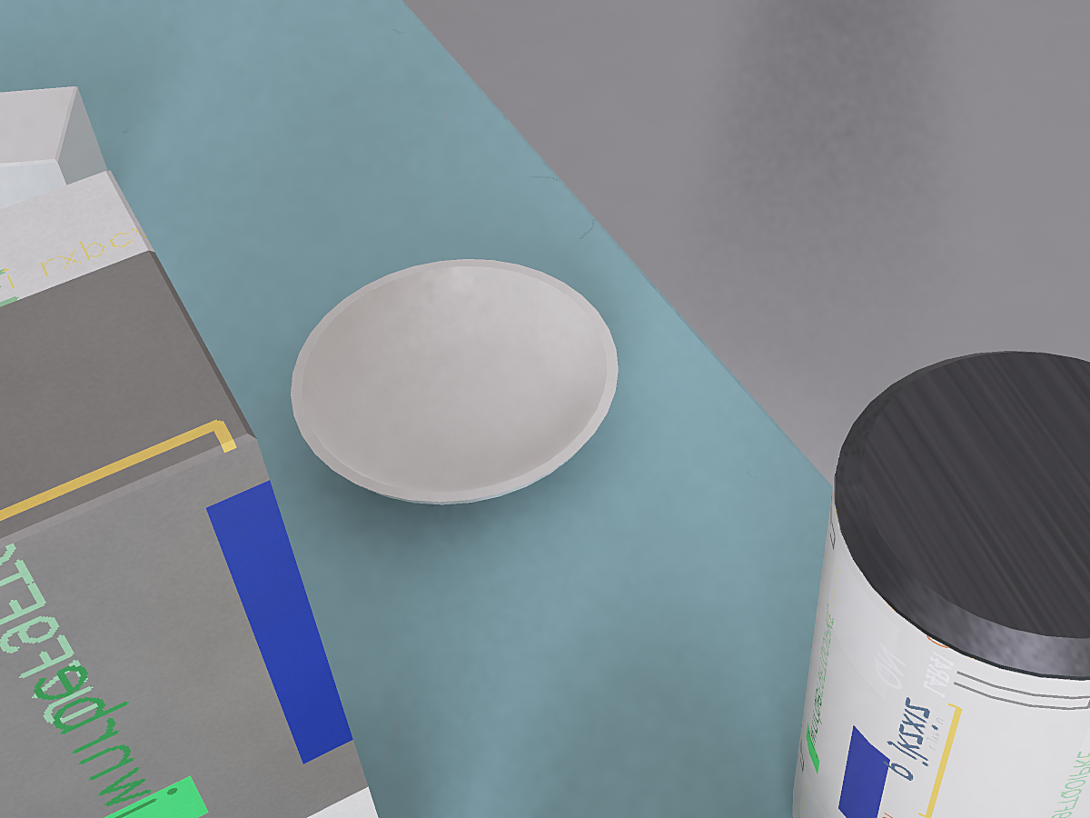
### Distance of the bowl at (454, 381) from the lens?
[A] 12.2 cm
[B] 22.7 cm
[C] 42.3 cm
C

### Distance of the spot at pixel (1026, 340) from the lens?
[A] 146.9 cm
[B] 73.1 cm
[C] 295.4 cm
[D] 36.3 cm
A

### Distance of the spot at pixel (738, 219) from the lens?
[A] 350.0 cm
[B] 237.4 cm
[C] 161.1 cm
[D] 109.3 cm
C

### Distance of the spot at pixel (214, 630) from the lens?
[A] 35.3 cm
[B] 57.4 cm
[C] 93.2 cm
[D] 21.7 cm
D

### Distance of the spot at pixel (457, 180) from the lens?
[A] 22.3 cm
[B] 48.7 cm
B

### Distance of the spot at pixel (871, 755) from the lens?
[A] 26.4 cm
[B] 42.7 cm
A

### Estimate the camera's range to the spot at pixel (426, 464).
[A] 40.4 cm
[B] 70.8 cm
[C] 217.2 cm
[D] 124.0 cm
A

